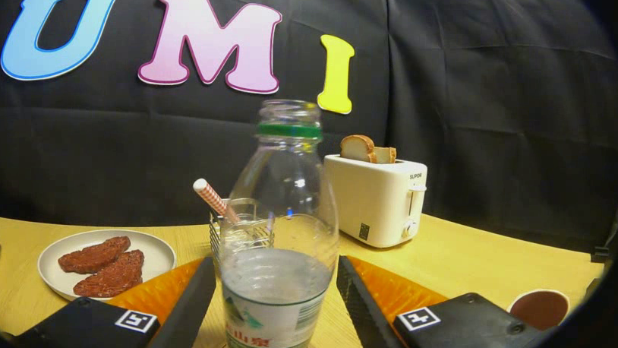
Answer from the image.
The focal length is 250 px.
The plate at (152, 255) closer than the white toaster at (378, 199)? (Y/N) Y
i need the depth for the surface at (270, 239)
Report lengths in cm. About 10.7 centimetres.
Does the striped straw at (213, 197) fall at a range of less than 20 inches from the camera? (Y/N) Y
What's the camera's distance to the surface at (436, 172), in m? It's roughly 0.901 metres from the lens.
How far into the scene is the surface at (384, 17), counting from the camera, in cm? About 92.1 centimetres from the camera.
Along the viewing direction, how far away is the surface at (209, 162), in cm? Close to 50.9 centimetres.
